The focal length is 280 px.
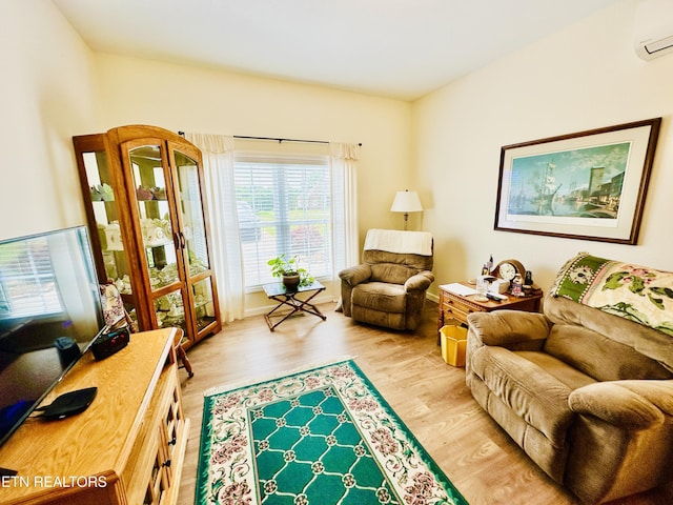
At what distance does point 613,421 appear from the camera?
110cm

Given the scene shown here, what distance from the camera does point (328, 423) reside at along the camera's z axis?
175cm

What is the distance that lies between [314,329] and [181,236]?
1.62m

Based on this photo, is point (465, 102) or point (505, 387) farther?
point (465, 102)

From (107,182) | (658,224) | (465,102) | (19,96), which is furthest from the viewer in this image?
(465,102)

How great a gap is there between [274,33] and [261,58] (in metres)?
0.45

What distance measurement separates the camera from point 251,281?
134 inches

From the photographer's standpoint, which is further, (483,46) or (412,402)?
(483,46)

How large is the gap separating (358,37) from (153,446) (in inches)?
118

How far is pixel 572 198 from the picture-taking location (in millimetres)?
2287

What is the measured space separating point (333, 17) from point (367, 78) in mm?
1123

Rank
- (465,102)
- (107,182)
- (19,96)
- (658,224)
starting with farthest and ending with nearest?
(465,102) > (107,182) > (658,224) > (19,96)

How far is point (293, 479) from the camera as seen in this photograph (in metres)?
1.41

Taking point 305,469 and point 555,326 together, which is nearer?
point 305,469

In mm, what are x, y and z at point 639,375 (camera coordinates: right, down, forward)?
(1580, 638, 1437)

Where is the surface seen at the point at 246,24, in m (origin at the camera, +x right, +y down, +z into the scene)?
(-0.70, -1.76, 2.13)

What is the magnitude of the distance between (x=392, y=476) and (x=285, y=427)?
69 cm

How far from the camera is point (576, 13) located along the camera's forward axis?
2.04m

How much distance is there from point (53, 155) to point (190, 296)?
139 centimetres

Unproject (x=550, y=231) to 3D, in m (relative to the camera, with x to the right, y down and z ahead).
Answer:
(1.90, -0.18, 2.45)

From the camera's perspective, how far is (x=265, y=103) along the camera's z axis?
312 cm

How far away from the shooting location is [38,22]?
1.67 m

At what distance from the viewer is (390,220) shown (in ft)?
13.4
